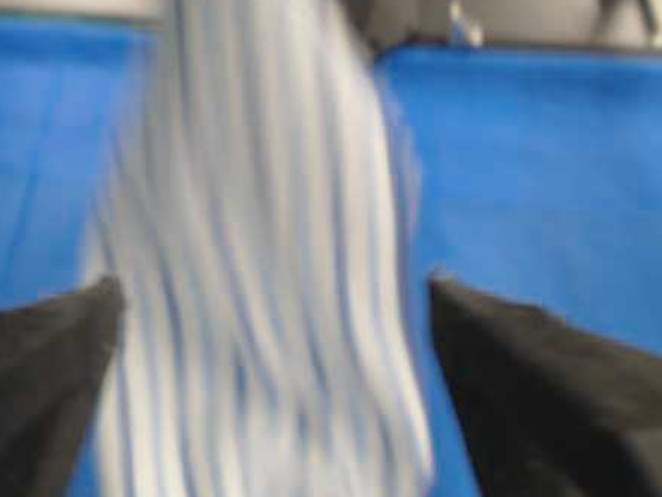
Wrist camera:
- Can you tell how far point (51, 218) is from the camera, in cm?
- 67.9 centimeters
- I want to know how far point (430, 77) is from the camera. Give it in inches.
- 32.1 inches
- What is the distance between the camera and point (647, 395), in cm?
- 10.3 centimeters
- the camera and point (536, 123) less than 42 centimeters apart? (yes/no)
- no
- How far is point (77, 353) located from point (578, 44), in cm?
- 78.7 centimeters
